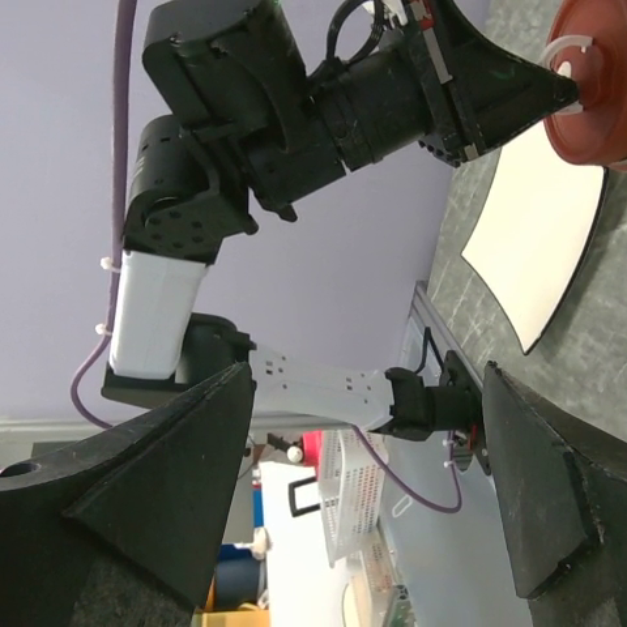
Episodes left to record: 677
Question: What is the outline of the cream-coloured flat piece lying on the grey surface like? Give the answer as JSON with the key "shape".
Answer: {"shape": "four-sided with curved edges"}

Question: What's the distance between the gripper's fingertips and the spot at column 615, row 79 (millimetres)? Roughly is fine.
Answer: Roughly 265 millimeters.

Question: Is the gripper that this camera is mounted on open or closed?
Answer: The gripper is open, with a wide gap between its two dark fingers.

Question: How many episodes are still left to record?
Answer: There are 677 episodes left to record.

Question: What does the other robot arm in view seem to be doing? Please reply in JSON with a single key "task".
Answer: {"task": "gripping or handling a reddish-brown object by its pale handle or loop"}

